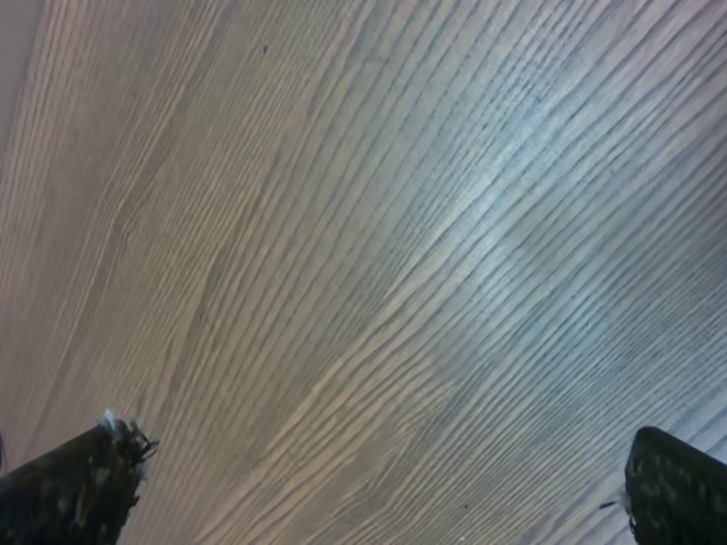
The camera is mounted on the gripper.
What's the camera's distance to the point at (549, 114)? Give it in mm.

Around 250 millimeters.

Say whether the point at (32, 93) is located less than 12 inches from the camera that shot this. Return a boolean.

False

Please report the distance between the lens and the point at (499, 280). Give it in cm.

Around 27.9 centimeters.

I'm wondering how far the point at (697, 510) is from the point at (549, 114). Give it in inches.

Around 8.6 inches.

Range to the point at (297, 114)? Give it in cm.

Around 32.1 centimeters.

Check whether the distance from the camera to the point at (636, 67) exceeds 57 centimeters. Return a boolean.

False

